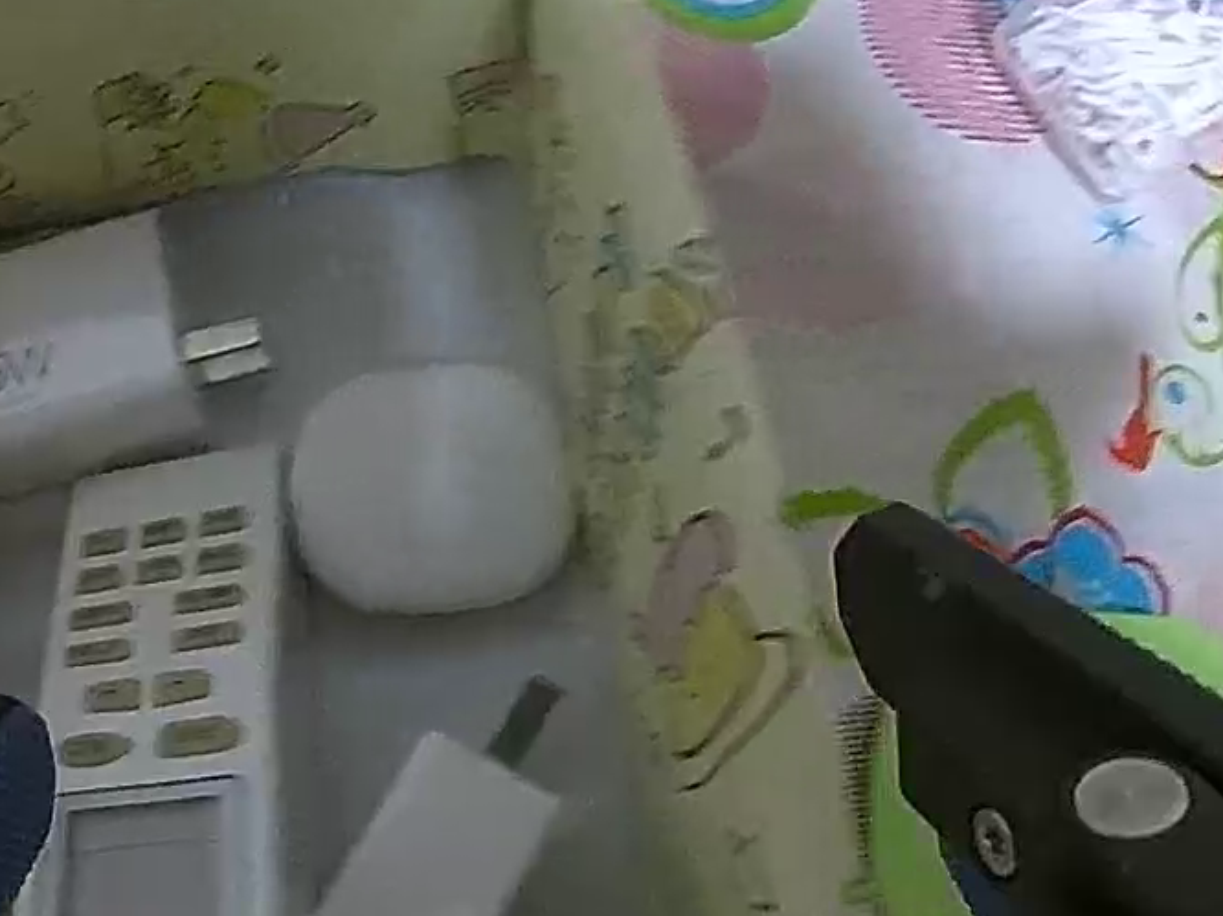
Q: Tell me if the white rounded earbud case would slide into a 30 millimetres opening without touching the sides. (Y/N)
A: N
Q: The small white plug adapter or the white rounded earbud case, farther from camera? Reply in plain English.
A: Measured from the camera, the farther of the small white plug adapter and the white rounded earbud case is the white rounded earbud case.
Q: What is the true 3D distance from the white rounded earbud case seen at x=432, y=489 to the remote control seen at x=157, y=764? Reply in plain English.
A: The actual distance between the white rounded earbud case and the remote control is close to 71 millimetres.
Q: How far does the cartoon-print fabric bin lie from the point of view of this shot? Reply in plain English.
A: The camera sees the cartoon-print fabric bin at a depth of 148 millimetres.
